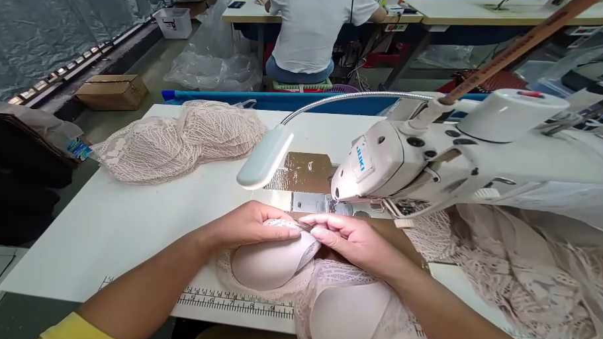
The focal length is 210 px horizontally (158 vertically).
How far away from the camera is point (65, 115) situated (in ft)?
4.146

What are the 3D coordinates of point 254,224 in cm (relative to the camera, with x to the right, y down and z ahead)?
(-5.6, 8.8, 24.1)

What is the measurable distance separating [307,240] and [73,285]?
0.317 m

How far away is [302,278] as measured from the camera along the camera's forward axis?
0.274 meters

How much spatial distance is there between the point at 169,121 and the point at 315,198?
32.1 centimetres

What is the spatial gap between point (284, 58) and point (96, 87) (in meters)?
1.623

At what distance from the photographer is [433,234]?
1.232 ft

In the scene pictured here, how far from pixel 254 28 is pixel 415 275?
5.726 feet

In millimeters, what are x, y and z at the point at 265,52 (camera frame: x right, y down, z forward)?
(-244, -1047, 1378)

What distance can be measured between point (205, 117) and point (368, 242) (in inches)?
13.90

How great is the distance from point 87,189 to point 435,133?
19.93 inches

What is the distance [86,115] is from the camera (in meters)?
1.338

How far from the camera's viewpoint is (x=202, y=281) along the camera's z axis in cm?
25.4

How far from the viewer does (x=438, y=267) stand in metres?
0.344

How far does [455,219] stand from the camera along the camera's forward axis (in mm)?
396

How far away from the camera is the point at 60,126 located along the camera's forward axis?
898mm

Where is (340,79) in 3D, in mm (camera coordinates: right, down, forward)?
(329, -1073, 1983)

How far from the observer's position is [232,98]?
21.66 inches
